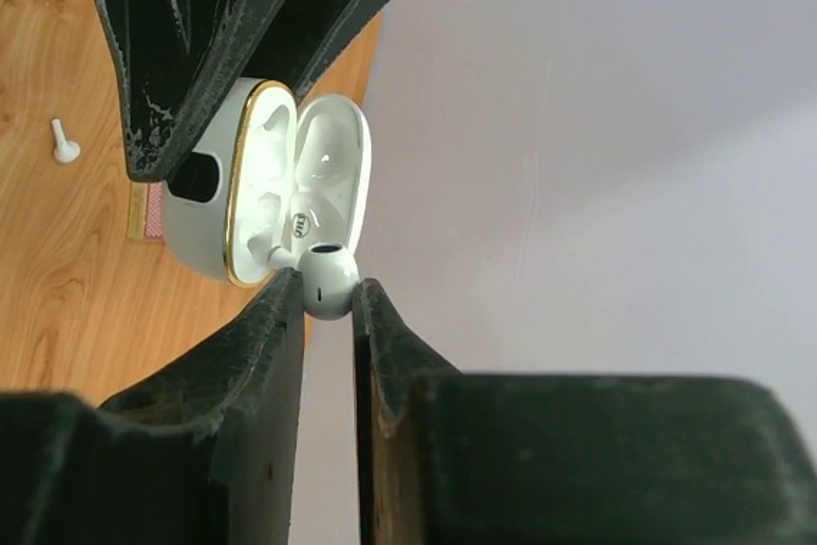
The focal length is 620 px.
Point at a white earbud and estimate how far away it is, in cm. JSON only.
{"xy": [326, 267], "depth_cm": 14.2}
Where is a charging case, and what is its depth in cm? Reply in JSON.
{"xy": [267, 185], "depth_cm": 15.7}
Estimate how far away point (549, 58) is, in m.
0.70
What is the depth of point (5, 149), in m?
0.42
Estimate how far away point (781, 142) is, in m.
0.57
